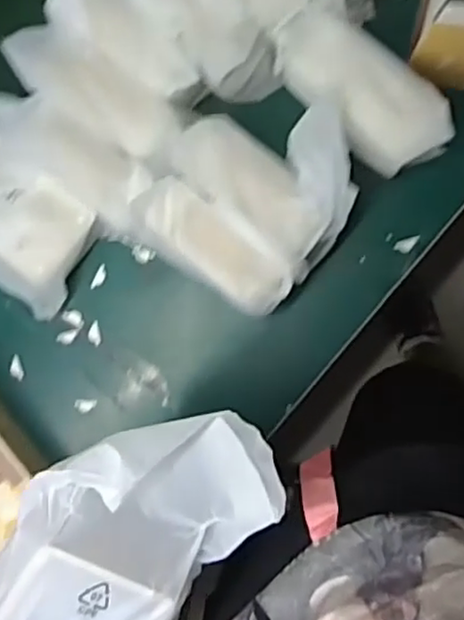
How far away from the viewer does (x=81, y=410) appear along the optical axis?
2.508 ft

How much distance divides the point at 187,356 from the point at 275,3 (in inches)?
14.60

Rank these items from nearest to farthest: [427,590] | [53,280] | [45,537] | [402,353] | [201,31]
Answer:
[427,590], [45,537], [201,31], [53,280], [402,353]

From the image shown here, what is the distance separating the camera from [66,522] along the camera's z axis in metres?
0.44

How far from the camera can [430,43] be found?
0.64m

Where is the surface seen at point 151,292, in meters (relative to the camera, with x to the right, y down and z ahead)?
(-0.091, -0.019, 0.770)

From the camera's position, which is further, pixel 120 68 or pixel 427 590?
pixel 120 68

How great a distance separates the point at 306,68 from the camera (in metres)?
0.66

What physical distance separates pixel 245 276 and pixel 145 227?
0.11m

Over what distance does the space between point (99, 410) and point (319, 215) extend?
0.34m

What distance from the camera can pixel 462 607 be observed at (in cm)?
35.6

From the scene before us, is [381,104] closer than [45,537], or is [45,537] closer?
[45,537]

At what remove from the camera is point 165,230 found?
651 millimetres

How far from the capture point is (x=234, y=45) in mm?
618

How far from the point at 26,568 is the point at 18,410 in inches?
14.05

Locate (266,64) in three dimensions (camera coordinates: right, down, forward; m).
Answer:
(0.033, -0.235, 0.674)

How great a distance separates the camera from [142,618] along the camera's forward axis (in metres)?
0.45

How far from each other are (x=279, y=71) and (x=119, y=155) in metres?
0.18

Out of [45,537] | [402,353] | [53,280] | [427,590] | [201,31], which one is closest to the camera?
[427,590]

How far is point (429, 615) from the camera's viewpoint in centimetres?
36.2

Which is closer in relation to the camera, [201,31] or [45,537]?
[45,537]

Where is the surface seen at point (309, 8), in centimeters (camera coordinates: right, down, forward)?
(6.9, -27.1, 63.6)

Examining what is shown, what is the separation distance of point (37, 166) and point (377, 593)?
20.33 inches
